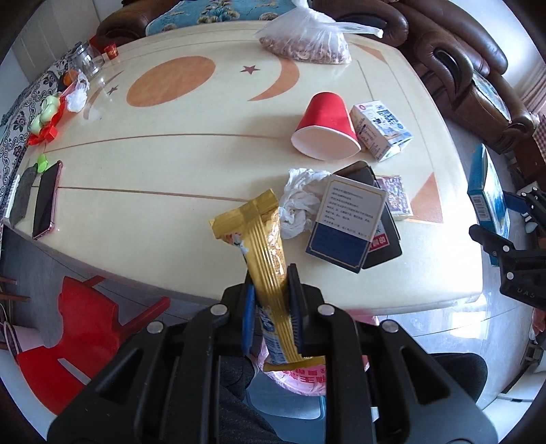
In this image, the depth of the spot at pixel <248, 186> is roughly 25.4 centimetres.
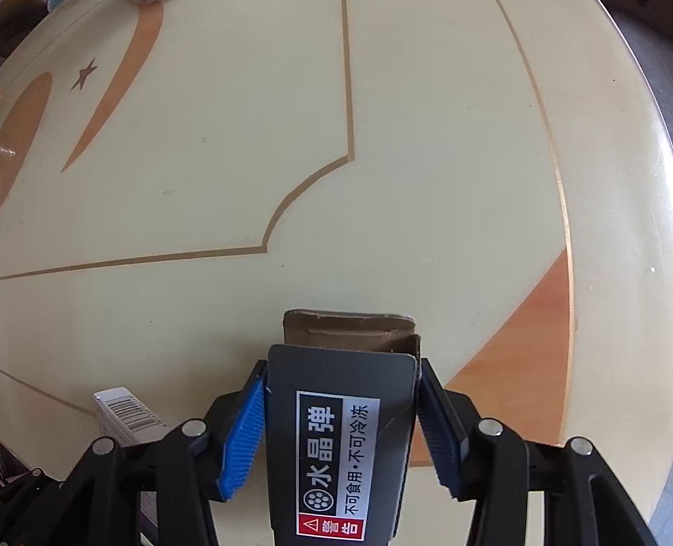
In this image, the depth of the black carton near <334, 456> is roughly 9.6 centimetres.
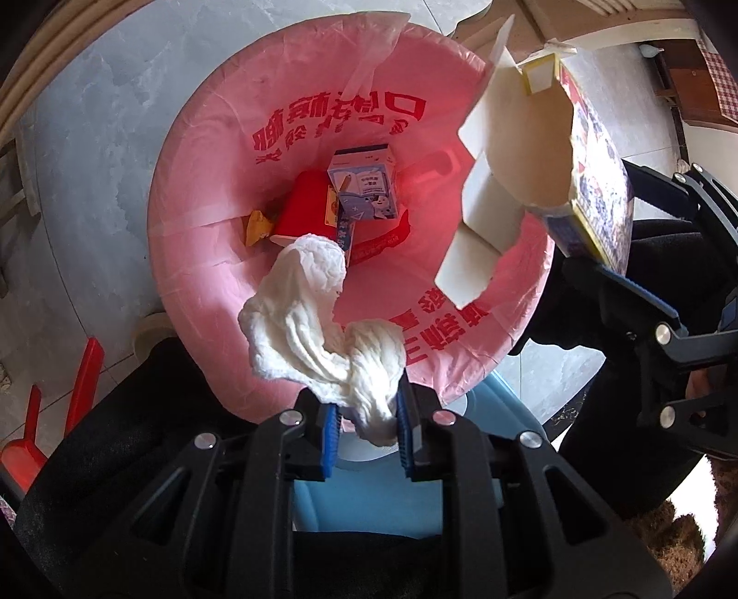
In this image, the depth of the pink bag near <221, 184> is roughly 16.2 centimetres.
